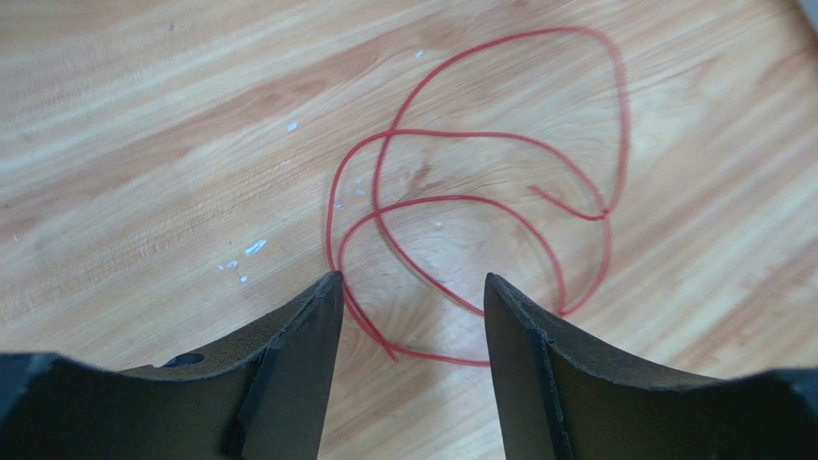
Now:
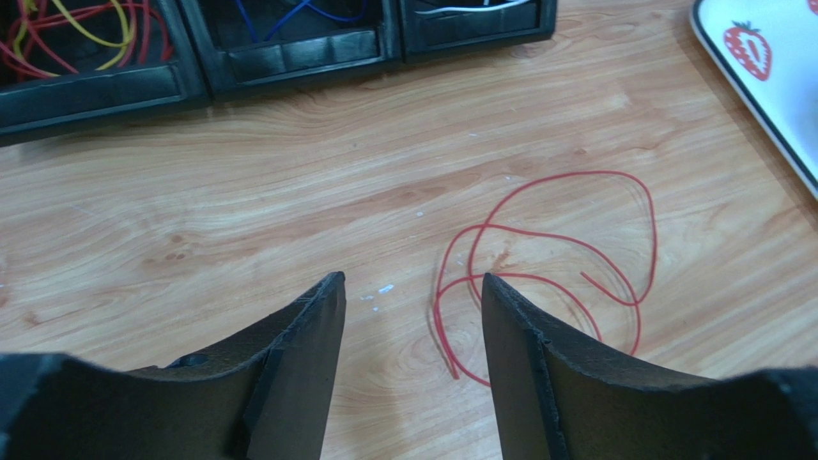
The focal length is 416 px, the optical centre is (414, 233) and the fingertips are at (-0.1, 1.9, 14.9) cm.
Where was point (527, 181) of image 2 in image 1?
[448, 55]
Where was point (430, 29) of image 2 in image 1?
out of view
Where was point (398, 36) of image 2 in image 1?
out of view
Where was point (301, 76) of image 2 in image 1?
out of view
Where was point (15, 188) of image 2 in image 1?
out of view
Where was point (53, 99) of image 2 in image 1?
out of view
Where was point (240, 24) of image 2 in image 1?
out of view
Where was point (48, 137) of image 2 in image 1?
out of view
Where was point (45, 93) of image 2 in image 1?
out of view
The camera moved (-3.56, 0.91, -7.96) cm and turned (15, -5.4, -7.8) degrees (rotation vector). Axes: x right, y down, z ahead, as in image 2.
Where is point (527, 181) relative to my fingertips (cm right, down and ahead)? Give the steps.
Match in image 1: (448, 55)
Lens distortion: small
With the camera's turn undone = (448, 55) rotated by (-15, 5.4, 7.8) degrees = (500, 180)
Parallax in x = 500 − 527 = -27 px
Pixels from centre = 500 − 414 = 86 px
Depth = (focal length × move right − pixels from centre × move ahead) ÷ parallax = (416 × (-3.56) − 86 × (-7.96)) ÷ (-27) = (-1480.96 − (-684.56)) ÷ (-27) = -796.4 ÷ (-27) = 29.5 cm
Right of the camera = (x − centre x) × depth ÷ focal length = (527 − 414) × 29.5 ÷ 416 = 8.0 cm
Down from the camera = (y − centre y) × depth ÷ focal length = (181 − 233) × 29.5 ÷ 416 = -3.7 cm
Offset = (right, down, depth) − fingertips = (8.0, -3.7, 29.5) − (-0.1, 1.9, 14.9) = (8.1, -5.6, 14.6) cm
Is that point where the fingertips would close? no
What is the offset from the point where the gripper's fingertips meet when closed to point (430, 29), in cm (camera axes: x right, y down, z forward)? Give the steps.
Match in image 1: out of view, so can't triangulate
Depth ≈ 27.0 cm
Right of the camera ≈ 1.0 cm
Down from the camera ≈ -13.4 cm
Offset = (right, down, depth) − fingertips = (1.0, -13.4, 27.0) − (-0.1, 1.9, 14.9) = (1.1, -15.3, 12.1) cm
Is that point where the fingertips would close? no
